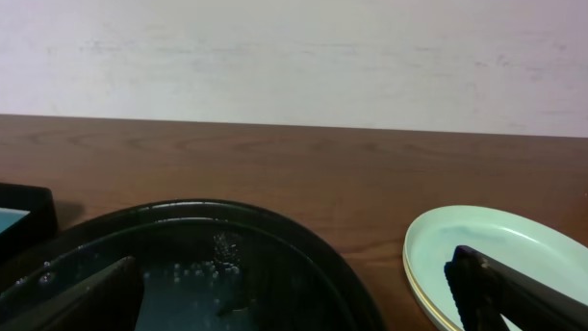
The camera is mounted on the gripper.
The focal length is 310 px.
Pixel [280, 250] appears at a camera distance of 32.2 cm.
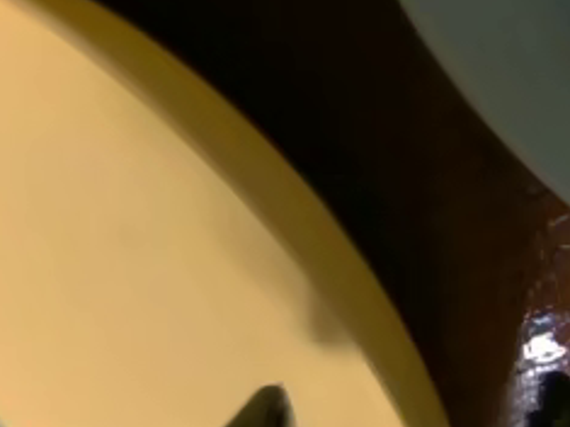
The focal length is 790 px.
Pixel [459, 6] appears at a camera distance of 10.0 cm.
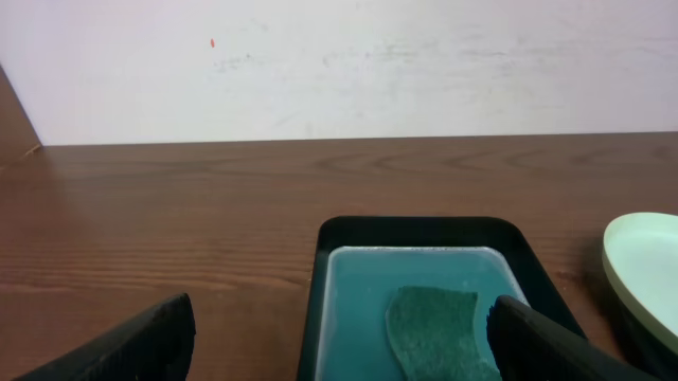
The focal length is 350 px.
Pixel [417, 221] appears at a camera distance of 34.2 cm.
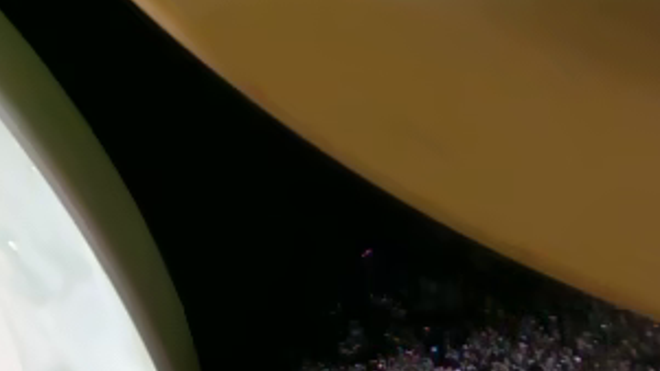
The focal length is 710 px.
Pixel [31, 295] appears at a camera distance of 9.3 cm.
